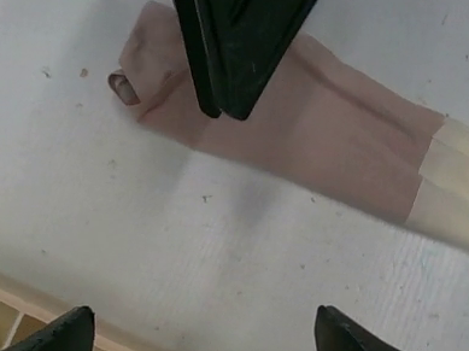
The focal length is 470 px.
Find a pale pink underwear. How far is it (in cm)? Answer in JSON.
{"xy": [327, 130], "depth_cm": 31.2}
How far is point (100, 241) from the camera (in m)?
0.309
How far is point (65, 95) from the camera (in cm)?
32.4
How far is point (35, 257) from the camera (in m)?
0.309
